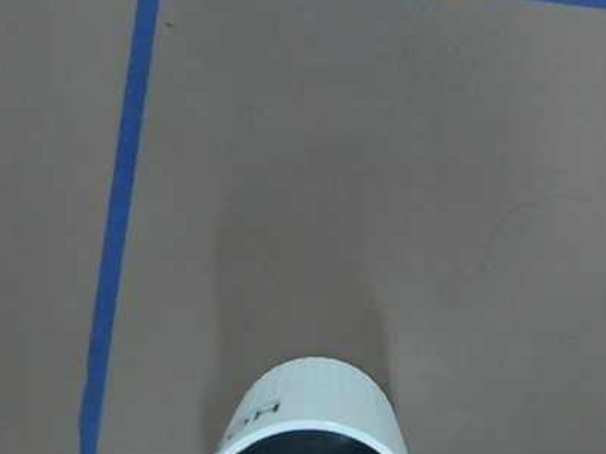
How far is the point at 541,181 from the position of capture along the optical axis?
320 millimetres

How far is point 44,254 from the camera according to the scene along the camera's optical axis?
33.3cm

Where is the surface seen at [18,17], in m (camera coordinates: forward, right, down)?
(0.326, -0.133, -0.099)

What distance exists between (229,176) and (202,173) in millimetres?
13

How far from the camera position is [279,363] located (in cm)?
33.1

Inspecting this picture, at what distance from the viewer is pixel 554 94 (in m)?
0.317

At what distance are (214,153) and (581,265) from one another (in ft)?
0.594

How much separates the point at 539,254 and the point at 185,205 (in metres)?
0.169

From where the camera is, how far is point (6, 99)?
32.9 centimetres

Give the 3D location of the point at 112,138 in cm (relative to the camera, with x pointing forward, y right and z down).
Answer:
(32.8, -9.0, -4.2)

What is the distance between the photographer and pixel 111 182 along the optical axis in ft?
1.080

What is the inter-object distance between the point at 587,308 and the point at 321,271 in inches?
5.00

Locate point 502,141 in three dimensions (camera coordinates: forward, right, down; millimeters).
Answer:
(320, 94, -40)

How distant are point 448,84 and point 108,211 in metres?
0.171

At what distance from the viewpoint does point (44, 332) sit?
0.335m

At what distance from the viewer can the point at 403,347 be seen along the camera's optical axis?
1.077 feet

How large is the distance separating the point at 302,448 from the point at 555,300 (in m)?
0.139

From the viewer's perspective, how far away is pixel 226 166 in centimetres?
32.6
